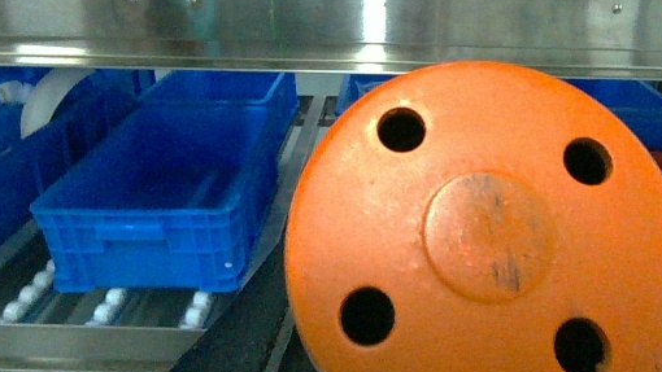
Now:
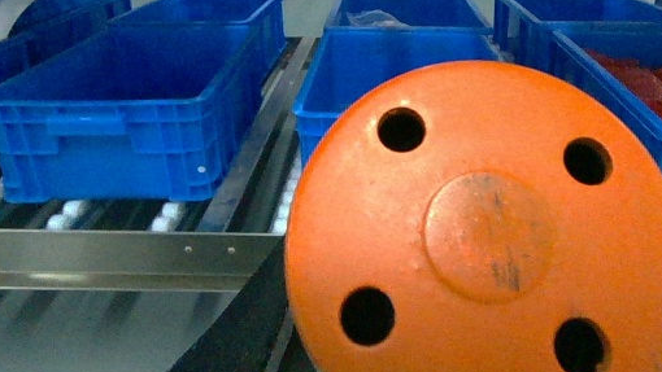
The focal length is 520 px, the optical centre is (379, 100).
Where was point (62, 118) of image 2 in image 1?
[109, 225]
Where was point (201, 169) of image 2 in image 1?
[228, 264]
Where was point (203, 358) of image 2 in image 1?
on the gripper
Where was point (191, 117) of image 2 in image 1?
[220, 224]
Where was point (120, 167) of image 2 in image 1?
[157, 264]
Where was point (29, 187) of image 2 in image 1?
[77, 278]
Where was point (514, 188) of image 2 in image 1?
moved
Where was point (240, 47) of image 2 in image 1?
[260, 138]
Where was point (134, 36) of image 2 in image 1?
[162, 117]
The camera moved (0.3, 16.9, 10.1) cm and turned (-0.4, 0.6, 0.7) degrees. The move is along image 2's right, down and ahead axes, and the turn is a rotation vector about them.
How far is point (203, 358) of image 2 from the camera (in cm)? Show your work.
In image 1: it moves with the camera, so can't triangulate
Estimated depth ≈ 6.7 cm
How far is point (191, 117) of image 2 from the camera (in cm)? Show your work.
In image 1: (220, 224)
Lens distortion: small
Corrected for the turn = (220, 224) rotated by (0.4, -0.6, -0.7) degrees = (216, 223)
Shift in y = 223 − 117 = 106 px
Pixels from centre = 223 − 100 = 123 px
Depth = (focal length × move down − pixels from centre × move ahead) ÷ shift = (520 × 16.9 − 123 × 10.1) ÷ 106 = (8788 − 1242.3) ÷ 106 = 7545.7 ÷ 106 = 71.2 cm
